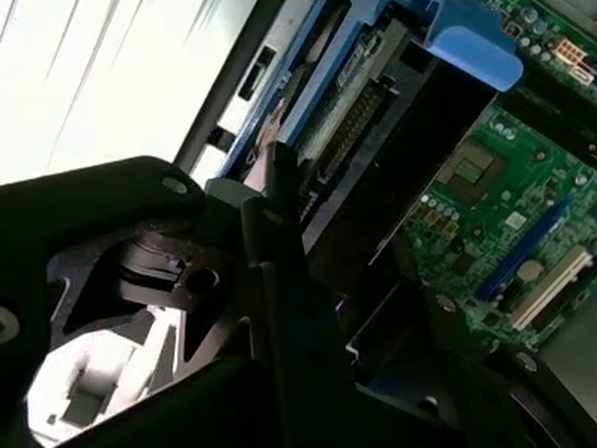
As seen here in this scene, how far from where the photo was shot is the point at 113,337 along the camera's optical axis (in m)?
0.546

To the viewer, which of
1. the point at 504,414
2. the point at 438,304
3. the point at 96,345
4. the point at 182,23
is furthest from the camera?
the point at 96,345

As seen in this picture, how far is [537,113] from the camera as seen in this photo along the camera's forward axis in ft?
1.407

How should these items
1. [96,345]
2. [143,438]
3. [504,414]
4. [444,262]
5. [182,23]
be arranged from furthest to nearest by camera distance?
[96,345] > [444,262] > [182,23] > [504,414] > [143,438]

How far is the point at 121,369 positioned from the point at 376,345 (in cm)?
48.7

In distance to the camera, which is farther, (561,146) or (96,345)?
(96,345)

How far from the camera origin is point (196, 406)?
7.5 centimetres

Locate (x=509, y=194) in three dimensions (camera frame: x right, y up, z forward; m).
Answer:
(0.160, 0.022, 0.458)

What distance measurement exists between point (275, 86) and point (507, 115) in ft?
0.749

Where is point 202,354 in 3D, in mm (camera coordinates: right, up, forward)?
(-17, -23, 105)

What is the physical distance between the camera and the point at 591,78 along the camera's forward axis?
41.5cm

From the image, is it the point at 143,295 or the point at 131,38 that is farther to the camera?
the point at 131,38

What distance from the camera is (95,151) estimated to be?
1.546 ft

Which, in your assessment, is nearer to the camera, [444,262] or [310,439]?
[310,439]

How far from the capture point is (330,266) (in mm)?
136

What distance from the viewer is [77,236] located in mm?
87

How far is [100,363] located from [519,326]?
1.261 ft

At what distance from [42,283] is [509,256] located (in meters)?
0.456

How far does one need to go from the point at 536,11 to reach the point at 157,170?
0.361m

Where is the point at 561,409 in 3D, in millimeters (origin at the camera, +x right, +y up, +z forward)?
(49, -35, 110)

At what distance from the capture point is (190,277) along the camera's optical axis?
0.114 metres

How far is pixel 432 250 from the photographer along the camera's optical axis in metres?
0.483
